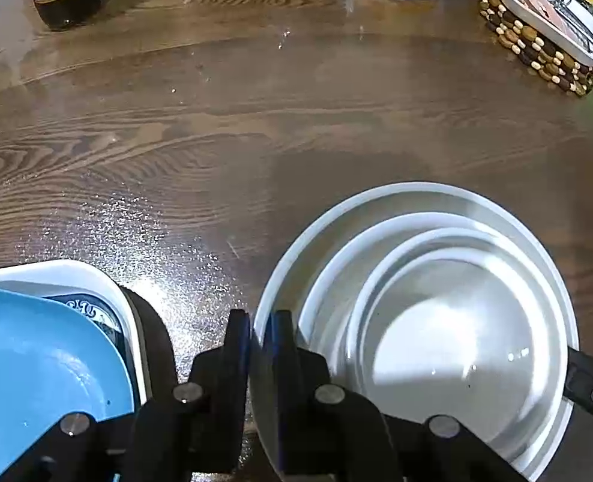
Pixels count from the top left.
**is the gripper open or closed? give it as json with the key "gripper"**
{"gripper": "open"}

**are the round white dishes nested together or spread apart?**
nested together

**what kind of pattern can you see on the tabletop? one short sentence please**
it has a dark brown wood grain pattern with wavy lines.

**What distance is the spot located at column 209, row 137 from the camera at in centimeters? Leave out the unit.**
21.3

